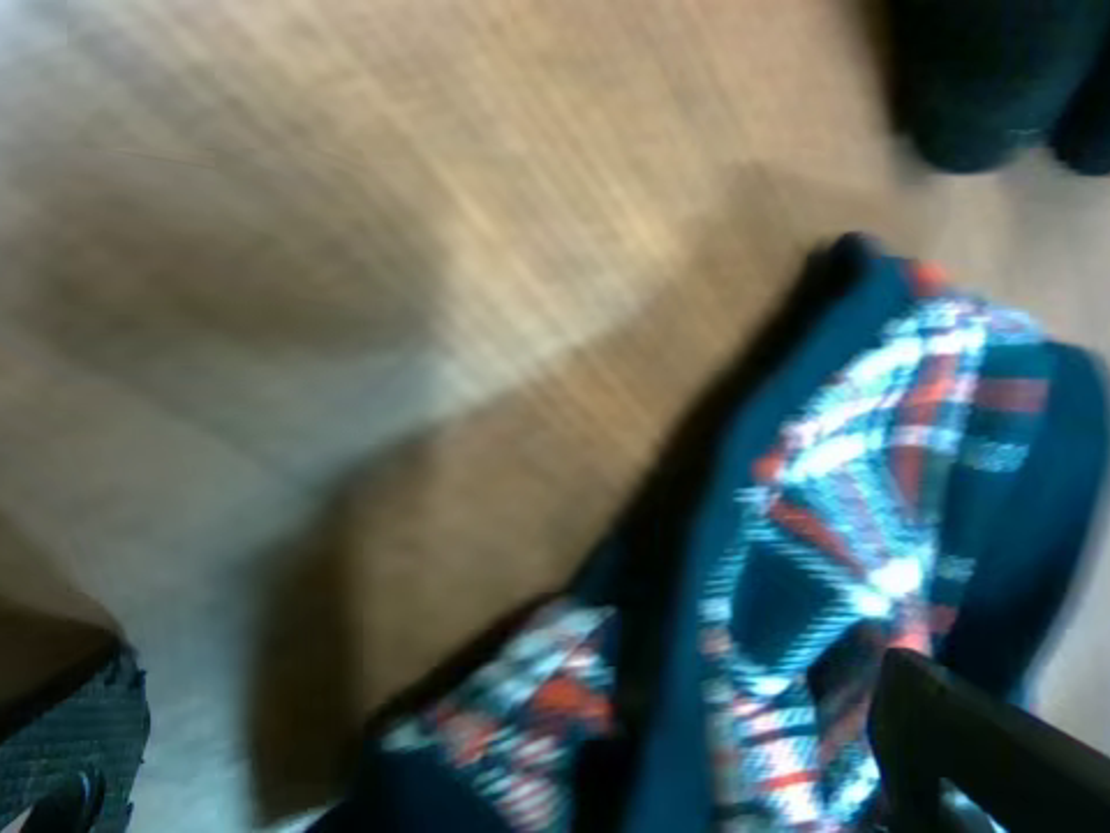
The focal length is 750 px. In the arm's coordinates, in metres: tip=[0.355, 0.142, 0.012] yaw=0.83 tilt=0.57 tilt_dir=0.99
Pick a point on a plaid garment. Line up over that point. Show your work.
Plaid garment: pixel (838, 581)
Going straight down, the gripper lands at: (405, 574)
Gap right in the image ≈ 0.070 m
Gap up in the image ≈ -0.009 m
Image right, in the arm's axes = (cos(yaw), sin(yaw)) = (cos(0.83), sin(0.83)) = (0.675, 0.738)
Image up, in the arm's axes = (-sin(yaw), cos(yaw)) = (-0.738, 0.675)
Move = gap right · image right + gap up · image up = 0.070 · (0.675, 0.738) + (-0.009) · (-0.738, 0.675) = (0.054, 0.046) m
Goal = tip + move = (0.355, 0.142) + (0.054, 0.046) = (0.409, 0.188) m
Length of the move = √(0.054² + 0.046²) = 0.071 m
Lined up before moving (within 0.02 m)? 0.071 ≥ 0.02, so no
